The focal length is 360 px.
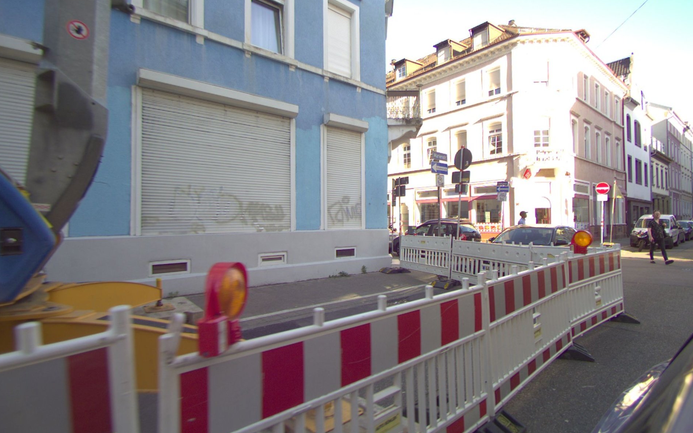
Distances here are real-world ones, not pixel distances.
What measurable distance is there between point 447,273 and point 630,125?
1236 inches

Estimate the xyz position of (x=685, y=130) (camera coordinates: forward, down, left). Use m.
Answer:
(50.37, -11.39, -46.64)

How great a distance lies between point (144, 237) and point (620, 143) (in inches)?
1343

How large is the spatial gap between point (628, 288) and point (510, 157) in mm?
14878

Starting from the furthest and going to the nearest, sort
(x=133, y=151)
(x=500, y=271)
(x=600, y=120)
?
(x=600, y=120), (x=500, y=271), (x=133, y=151)

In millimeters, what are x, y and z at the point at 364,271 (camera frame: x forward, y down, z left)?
(9982, 1441, -481)

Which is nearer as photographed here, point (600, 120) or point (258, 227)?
point (258, 227)

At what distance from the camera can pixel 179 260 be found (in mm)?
6919

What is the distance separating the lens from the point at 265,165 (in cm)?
818

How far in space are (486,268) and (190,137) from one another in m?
6.68

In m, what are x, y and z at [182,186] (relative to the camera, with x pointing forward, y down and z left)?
(7.00, -0.56, 3.19)

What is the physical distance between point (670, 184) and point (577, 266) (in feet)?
167

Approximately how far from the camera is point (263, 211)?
812cm

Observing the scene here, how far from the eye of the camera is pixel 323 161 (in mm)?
9270

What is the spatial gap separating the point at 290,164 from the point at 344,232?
2.27 meters

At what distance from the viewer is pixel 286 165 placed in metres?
8.53

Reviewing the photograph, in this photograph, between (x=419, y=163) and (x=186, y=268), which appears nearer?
(x=186, y=268)

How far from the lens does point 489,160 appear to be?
883 inches

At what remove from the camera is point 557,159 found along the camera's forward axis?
20.0 metres

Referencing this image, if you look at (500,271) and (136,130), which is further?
(500,271)

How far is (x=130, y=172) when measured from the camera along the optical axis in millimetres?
6435

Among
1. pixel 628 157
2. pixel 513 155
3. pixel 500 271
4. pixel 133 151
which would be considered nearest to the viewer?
pixel 133 151

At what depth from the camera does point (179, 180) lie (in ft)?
22.8
